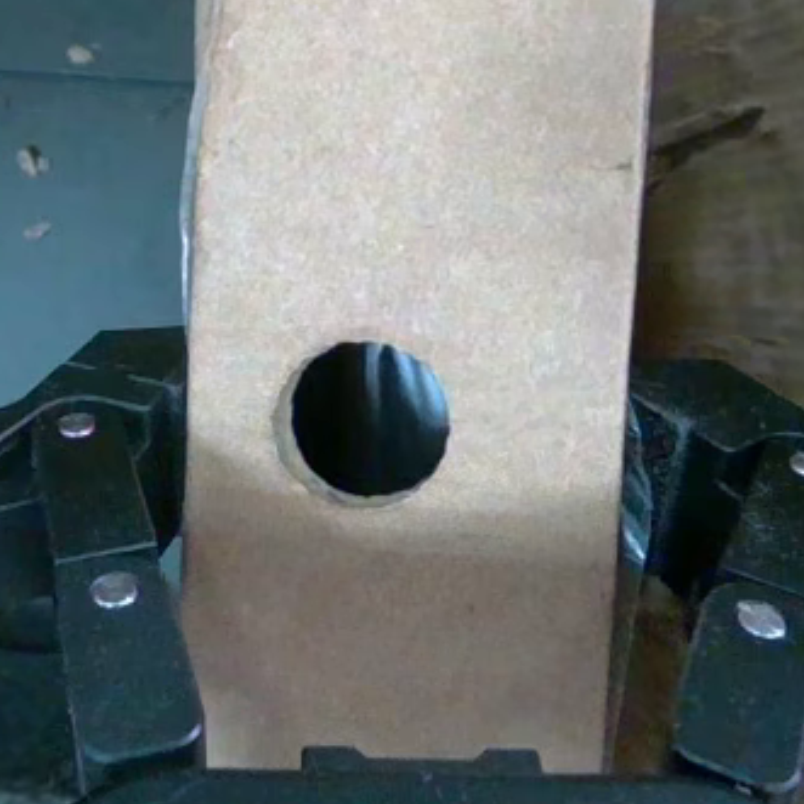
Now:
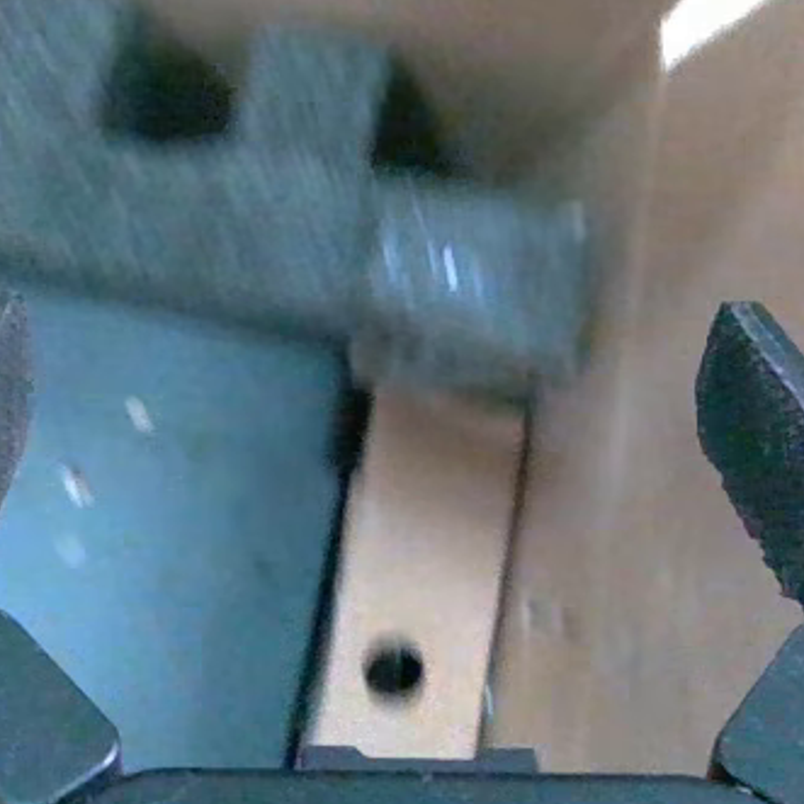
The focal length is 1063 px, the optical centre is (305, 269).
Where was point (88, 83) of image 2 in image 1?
out of view
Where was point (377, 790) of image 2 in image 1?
on the gripper
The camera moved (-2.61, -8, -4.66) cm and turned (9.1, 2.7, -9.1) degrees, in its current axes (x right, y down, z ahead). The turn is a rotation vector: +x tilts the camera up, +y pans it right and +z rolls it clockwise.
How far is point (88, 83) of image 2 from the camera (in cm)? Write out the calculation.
Same point in image 1: out of view, so can't triangulate
Depth ≈ 29.7 cm
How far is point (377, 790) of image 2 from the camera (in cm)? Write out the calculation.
Same point in image 1: it moves with the camera, so can't triangulate
Depth ≈ 6.9 cm
